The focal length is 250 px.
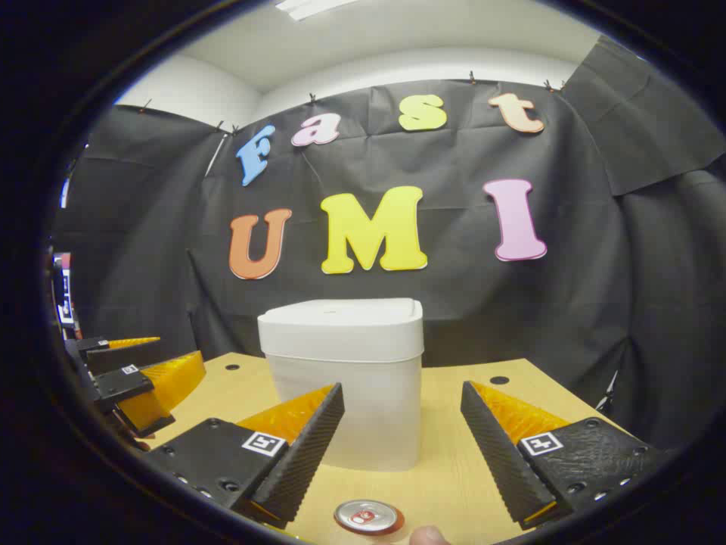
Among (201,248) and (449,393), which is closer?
(449,393)

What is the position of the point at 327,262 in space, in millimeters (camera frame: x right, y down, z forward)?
(-122, -39, 812)

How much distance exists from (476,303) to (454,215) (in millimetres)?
314

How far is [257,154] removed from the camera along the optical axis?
38.44 inches

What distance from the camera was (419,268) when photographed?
71.4 centimetres

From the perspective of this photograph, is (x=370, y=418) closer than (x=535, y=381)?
Yes

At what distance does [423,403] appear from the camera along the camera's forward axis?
1.570 ft

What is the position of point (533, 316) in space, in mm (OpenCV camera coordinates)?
(508, 151, 585)

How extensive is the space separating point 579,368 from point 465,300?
513 millimetres

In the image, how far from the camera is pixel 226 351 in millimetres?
926

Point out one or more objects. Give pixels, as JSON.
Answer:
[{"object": "pop can", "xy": [369, 517]}]

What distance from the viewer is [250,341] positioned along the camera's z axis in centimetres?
88.1

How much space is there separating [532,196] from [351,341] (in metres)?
0.722

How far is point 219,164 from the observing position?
1059 mm

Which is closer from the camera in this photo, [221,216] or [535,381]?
[535,381]

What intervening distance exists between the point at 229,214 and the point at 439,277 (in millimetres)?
964

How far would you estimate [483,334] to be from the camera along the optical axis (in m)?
0.639

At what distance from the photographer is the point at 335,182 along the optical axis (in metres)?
0.824
